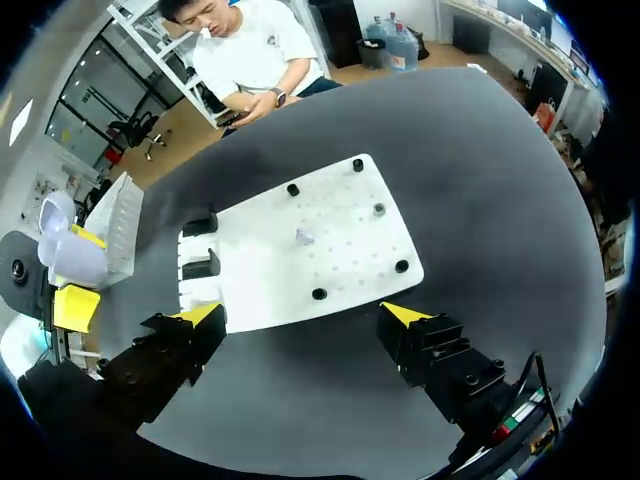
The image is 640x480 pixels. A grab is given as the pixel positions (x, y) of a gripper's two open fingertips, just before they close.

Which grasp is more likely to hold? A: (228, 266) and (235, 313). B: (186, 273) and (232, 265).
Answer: B

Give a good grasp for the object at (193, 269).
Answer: [[206, 255], [209, 287]]

